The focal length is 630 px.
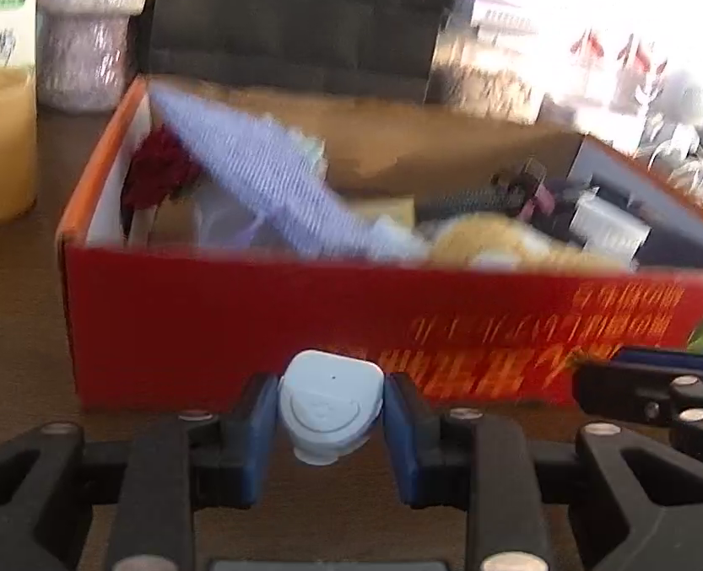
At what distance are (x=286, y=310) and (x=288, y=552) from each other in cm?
7.9

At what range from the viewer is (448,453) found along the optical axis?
0.328 feet

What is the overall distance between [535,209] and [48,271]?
0.248 metres

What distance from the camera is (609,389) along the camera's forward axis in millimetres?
187

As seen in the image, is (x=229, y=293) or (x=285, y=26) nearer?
(x=229, y=293)

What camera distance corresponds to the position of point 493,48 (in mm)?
549

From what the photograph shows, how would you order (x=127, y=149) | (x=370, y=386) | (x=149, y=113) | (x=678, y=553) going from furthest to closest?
1. (x=149, y=113)
2. (x=127, y=149)
3. (x=370, y=386)
4. (x=678, y=553)

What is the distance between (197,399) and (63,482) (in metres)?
0.146

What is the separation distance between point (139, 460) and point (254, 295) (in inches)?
4.68

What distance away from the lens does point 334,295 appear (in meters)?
0.206

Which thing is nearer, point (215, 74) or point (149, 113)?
point (149, 113)

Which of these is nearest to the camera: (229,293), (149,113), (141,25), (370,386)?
(370,386)

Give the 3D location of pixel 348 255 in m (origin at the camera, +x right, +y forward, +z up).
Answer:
(-0.001, 0.225, 0.011)

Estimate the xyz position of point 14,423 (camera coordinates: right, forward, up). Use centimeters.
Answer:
(-12.3, 20.4, -5.3)

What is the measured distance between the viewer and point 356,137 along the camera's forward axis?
418mm

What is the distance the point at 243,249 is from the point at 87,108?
39.4 cm

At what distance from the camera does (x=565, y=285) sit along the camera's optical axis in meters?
0.225

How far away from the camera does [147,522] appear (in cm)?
6.9

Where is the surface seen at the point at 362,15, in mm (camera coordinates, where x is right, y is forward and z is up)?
(11, 526, 240)

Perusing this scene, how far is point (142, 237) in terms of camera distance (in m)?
0.308

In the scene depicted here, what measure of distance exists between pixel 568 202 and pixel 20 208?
12.39 inches

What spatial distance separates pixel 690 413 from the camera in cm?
14.4

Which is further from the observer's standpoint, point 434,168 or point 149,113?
point 434,168
